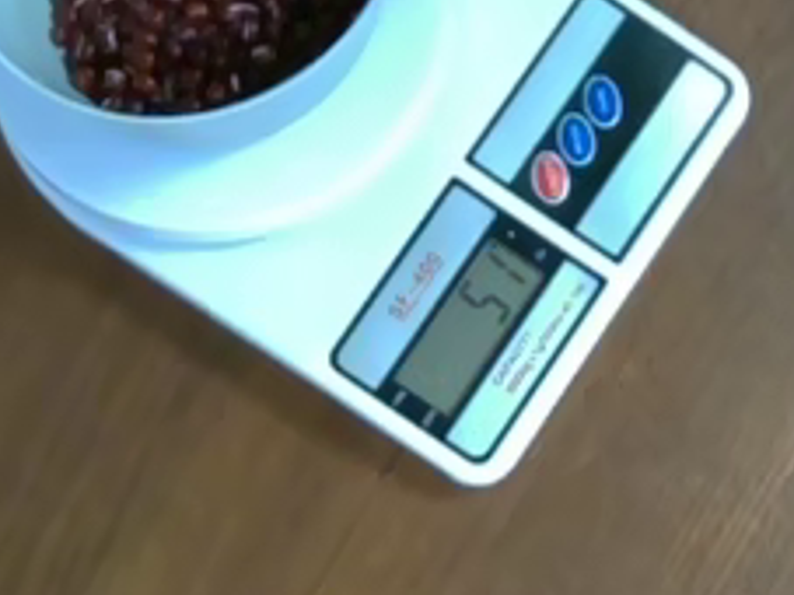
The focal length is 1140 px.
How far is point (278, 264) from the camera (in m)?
0.335
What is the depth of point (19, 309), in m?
0.364
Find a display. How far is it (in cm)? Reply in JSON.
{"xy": [491, 295], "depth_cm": 33.8}
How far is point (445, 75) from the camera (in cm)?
34.2
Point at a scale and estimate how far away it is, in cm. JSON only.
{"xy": [428, 229], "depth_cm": 33.8}
